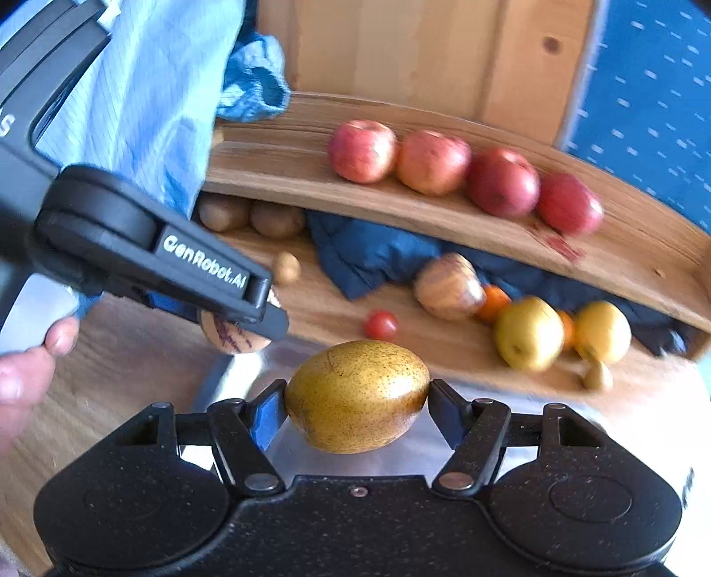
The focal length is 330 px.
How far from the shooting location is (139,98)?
0.678 ft

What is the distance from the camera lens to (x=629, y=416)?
0.22 metres

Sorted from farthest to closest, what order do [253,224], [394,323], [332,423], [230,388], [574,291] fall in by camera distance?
[253,224] > [574,291] > [394,323] > [230,388] > [332,423]

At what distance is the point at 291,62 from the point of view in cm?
29.1

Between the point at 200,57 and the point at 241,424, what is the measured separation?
1.045ft

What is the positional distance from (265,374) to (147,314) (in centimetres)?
12.5

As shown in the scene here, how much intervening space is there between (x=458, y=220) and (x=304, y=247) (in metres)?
0.15

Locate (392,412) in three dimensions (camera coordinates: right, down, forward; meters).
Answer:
(0.012, 0.039, 0.116)

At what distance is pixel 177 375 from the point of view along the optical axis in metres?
0.21

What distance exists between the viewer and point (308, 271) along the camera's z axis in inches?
11.84

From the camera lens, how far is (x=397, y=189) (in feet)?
0.96

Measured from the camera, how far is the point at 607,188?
0.28 meters

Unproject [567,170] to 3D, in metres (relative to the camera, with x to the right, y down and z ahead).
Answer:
(0.220, -0.144, 0.280)

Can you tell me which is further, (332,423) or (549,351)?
(549,351)

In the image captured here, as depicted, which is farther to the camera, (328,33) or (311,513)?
(328,33)

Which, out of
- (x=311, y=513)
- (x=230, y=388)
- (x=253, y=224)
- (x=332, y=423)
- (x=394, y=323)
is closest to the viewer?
(x=311, y=513)

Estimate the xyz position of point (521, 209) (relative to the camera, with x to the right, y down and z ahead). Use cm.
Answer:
(14.3, -8.6, 26.2)

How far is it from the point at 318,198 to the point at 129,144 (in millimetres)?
188

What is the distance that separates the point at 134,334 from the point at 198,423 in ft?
0.65

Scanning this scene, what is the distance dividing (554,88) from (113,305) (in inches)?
18.71

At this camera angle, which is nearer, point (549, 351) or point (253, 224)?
point (549, 351)

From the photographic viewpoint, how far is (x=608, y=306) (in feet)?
0.79

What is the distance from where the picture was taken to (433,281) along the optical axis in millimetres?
257
